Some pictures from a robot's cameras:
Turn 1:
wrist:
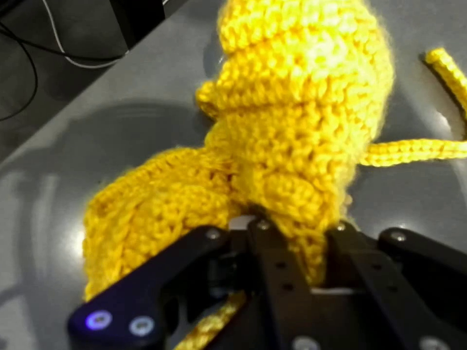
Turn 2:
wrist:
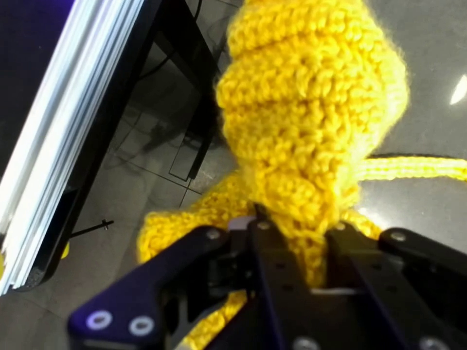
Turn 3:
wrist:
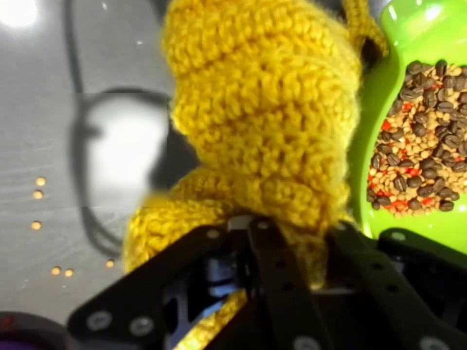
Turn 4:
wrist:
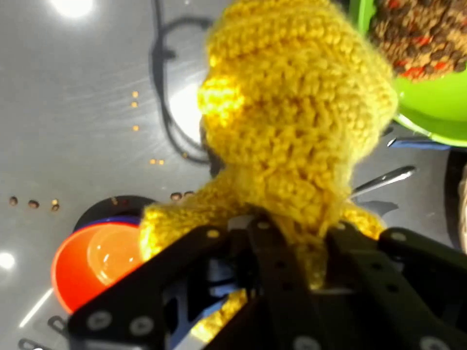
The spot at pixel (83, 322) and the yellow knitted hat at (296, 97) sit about 10 cm from each other.
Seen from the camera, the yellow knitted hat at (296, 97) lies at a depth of 14 cm.
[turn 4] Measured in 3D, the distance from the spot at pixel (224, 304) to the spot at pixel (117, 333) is 5 cm.
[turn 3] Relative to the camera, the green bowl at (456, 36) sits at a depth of 24 cm.
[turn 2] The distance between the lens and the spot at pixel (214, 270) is 11 cm.
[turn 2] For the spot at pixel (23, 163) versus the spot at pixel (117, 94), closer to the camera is the spot at pixel (23, 163).
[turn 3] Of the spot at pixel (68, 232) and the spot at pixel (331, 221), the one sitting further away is the spot at pixel (68, 232).
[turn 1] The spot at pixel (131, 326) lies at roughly 8 cm from the camera.
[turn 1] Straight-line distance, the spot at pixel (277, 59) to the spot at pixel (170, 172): 6 cm.
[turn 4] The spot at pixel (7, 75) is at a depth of 34 cm.
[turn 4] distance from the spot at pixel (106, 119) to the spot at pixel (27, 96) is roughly 8 cm
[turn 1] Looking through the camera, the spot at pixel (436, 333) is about 7 cm away.
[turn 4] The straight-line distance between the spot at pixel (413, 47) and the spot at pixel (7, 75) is 38 cm.
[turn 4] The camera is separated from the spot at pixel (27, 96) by 35 cm.
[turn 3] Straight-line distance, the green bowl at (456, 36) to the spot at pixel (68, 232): 30 cm.
